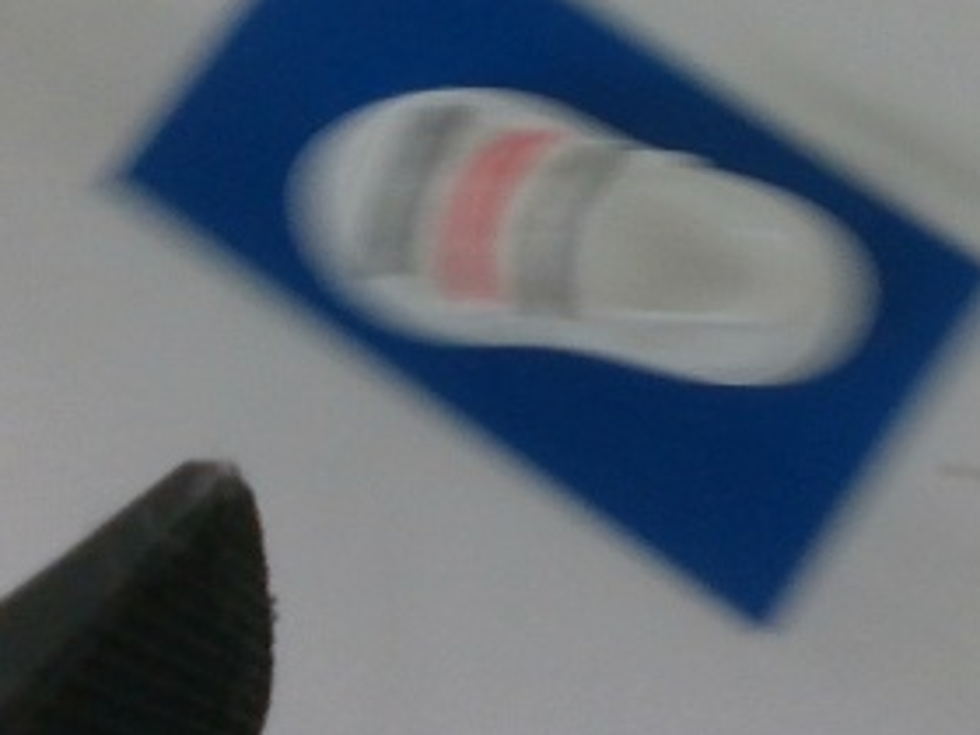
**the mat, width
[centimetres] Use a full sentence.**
Measured across, the mat comes to 10.0 cm.

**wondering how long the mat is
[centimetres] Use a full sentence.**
The longest visible dimension of the mat is 19.1 cm.

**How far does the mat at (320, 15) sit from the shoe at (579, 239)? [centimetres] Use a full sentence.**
The Euclidean distance from the shoe to the mat measures 9.5 cm.

